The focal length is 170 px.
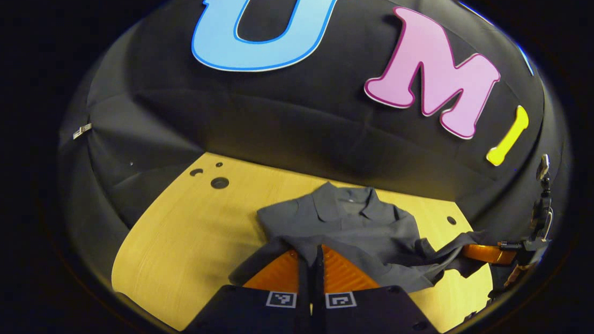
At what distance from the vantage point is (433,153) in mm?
359

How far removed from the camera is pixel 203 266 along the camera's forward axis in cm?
23.1

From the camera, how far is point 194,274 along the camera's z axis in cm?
21.0

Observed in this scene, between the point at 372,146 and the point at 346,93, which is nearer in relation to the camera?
the point at 346,93

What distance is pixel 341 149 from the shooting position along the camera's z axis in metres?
0.42

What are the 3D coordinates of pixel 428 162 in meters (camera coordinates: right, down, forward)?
(0.373, -0.019, 0.388)

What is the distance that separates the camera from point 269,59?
0.885 feet

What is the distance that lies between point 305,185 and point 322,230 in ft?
0.57

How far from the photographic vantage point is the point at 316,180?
20.75 inches

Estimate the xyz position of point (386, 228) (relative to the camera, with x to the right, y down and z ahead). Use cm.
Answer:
(23.1, 18.2, 37.9)

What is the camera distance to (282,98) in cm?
33.9

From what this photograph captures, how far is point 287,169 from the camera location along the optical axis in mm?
532

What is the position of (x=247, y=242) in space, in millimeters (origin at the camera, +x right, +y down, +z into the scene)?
(-103, 168, 304)

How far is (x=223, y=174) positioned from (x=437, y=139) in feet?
1.98

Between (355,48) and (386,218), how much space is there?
47.8 centimetres

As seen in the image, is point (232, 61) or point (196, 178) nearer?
point (232, 61)

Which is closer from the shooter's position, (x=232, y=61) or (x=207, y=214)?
(x=232, y=61)

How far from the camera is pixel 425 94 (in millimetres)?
256

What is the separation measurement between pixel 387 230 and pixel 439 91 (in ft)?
1.34

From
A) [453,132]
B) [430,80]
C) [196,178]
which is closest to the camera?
[430,80]

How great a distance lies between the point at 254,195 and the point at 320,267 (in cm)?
35.4

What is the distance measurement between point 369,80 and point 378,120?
105mm

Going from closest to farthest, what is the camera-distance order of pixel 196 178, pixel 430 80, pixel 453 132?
pixel 430 80 < pixel 453 132 < pixel 196 178
